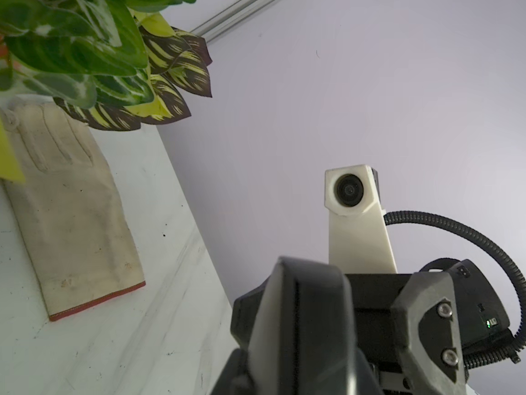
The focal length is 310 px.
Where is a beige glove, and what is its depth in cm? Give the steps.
Location: (67, 202)
Edge pixels: (16, 216), (114, 183)
Size in the image = √((114 - 16)² + (216 - 183)²) = 103 px
Real size ≈ 12.0 cm
Distance = focal length · real size / size in the image = 310 · 12.0 / 103 = 36.1 cm
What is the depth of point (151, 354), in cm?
40.2
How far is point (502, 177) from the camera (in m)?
0.631
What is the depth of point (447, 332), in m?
0.159
